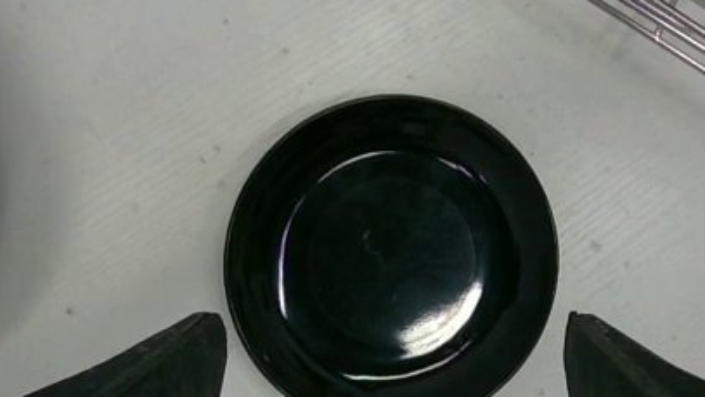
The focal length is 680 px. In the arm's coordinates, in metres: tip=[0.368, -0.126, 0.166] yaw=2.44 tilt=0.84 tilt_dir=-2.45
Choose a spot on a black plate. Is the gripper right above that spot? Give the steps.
Black plate: at (388, 245)
Going straight down, the gripper lands at: (339, 269)
Error right in the image ≈ 0.023 m
Error up in the image ≈ 0.010 m
Image right, in the arm's axes = (cos(yaw), sin(yaw)) = (cos(2.44), sin(2.44)) = (-0.764, 0.645)
Image up, in the arm's axes = (-sin(yaw), cos(yaw)) = (-0.645, -0.764)
Move = error right × image right + error up × image up = 0.023 × (-0.764, 0.645) + 0.010 × (-0.645, -0.764) = (-0.024, 0.007) m
Goal = tip + move = (0.368, -0.126) + (-0.024, 0.007) = (0.344, -0.119) m
Distance to move = √((-0.024)² + 0.007²) = 0.025 m
Lined up (within 0.02 m)? 0.025 ≥ 0.02, so no
